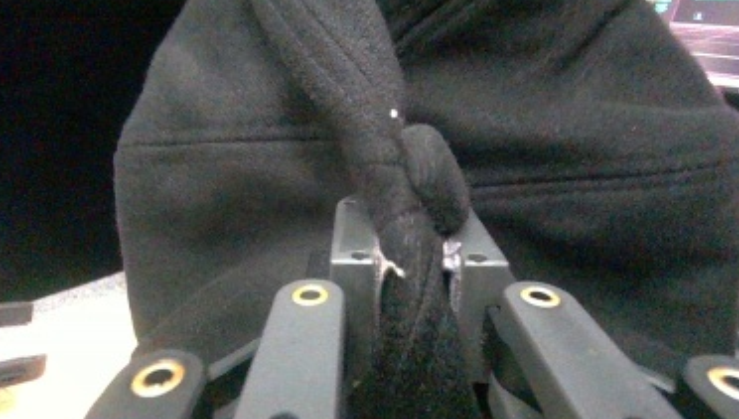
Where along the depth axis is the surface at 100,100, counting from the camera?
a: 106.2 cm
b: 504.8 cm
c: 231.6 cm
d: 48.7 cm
a
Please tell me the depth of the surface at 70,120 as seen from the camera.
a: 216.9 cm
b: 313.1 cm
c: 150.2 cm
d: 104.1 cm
d
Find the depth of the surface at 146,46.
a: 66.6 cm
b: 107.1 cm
b
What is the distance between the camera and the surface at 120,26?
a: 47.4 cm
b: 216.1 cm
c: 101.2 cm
c
